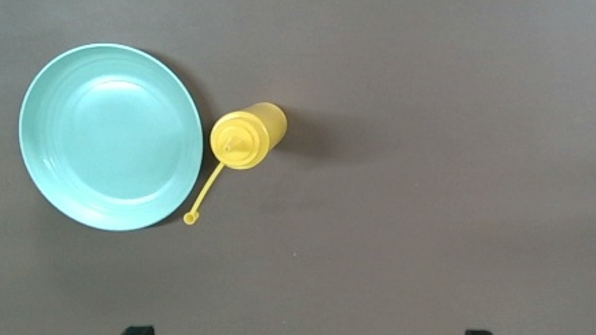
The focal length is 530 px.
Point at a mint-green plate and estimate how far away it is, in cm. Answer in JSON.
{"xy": [110, 136], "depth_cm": 57.1}
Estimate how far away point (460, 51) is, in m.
0.55
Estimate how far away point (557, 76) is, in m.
0.55
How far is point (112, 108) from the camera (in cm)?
56.6
